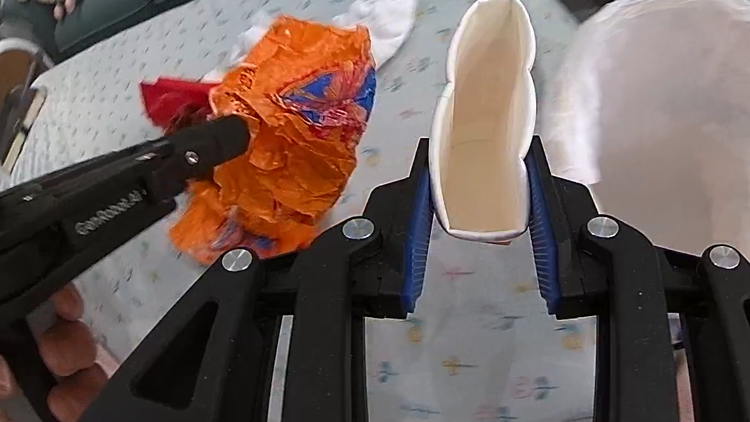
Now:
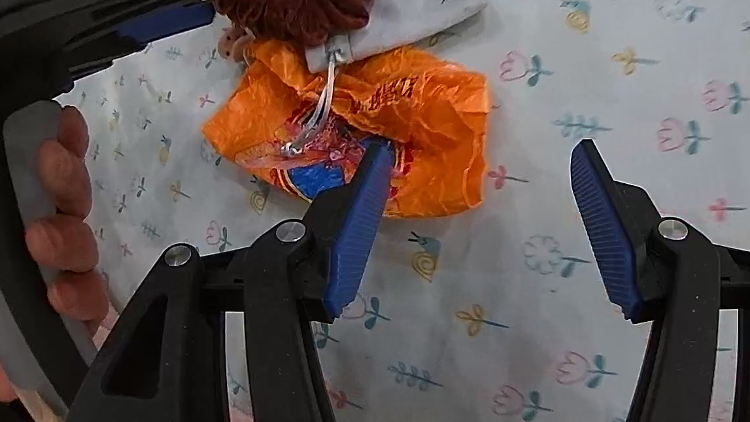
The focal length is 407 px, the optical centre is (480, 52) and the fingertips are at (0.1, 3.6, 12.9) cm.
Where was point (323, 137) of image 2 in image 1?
[234, 236]
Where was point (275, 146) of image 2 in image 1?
[209, 243]
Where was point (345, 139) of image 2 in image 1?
[245, 237]
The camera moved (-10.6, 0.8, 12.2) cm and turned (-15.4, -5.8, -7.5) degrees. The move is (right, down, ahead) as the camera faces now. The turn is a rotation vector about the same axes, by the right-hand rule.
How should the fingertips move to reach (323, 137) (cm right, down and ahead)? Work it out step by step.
In image 1: (234, 236)
Lens distortion: too large to triangulate
Depth ~ 17.9 cm
Right of the camera ~ -7.4 cm
Down from the camera ~ 4.0 cm
From the fingertips = (right, down, depth) - fingertips = (-7.4, 4.0, 17.9) - (0.1, 3.6, 12.9) = (-7.5, 0.4, 5.0) cm
Between the fingers? no
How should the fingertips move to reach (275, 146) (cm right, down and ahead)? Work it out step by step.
In image 1: (209, 243)
Lens distortion: too large to triangulate
Depth ~ 18.0 cm
Right of the camera ~ -10.2 cm
Down from the camera ~ 4.7 cm
From the fingertips = (right, down, depth) - fingertips = (-10.2, 4.7, 18.0) - (0.1, 3.6, 12.9) = (-10.3, 1.1, 5.1) cm
Between the fingers? no
